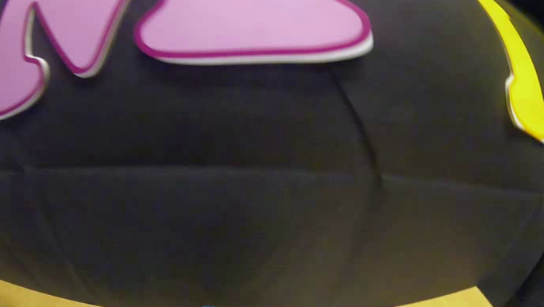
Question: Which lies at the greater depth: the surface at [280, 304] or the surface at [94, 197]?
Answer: The surface at [280, 304]

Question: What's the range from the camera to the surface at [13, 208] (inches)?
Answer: ~7.0 in

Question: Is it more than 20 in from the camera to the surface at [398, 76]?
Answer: No

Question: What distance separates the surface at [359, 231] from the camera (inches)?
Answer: ~8.7 in

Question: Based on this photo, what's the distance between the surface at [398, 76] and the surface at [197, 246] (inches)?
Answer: ~9.6 in

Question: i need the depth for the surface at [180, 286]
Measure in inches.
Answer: ~9.0 in

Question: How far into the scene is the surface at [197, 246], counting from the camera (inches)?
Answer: ~8.4 in

